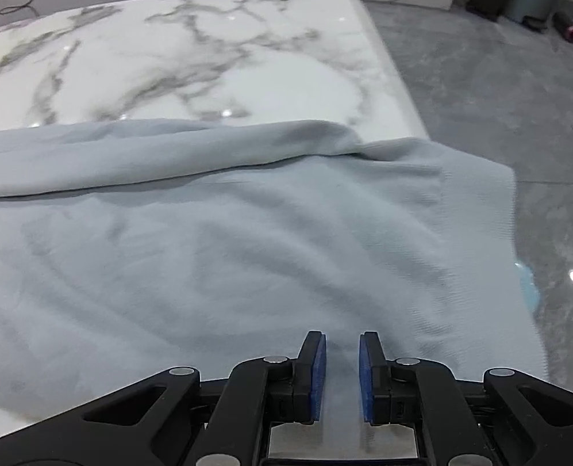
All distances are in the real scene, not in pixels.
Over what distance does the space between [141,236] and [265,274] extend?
6.2 cm

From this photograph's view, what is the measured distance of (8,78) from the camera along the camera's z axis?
29.5cm

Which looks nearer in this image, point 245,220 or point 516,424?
point 516,424

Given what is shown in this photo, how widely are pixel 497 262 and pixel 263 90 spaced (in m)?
0.191

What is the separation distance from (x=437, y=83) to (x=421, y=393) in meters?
1.070

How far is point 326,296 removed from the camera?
6.52 inches

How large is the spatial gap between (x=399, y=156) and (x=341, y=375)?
0.124 metres

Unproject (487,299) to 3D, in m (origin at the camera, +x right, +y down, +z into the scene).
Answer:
(0.076, 0.025, 0.150)

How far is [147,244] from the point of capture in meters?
0.188

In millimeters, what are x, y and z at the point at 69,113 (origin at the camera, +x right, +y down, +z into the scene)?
(-152, -81, 264)

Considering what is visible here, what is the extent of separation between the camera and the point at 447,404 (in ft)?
0.238

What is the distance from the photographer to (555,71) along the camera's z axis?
112.8 cm

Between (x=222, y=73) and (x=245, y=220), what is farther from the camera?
(x=222, y=73)

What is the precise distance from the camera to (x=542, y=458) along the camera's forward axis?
0.050 meters

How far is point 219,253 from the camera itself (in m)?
0.184

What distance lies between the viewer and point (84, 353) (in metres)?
0.154

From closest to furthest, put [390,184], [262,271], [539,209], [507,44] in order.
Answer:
[262,271]
[390,184]
[539,209]
[507,44]

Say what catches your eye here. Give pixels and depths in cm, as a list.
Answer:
- pale blue-grey garment [211, 221]: 19.4 cm
- glossy white marble bench [186, 47]: 31.5 cm
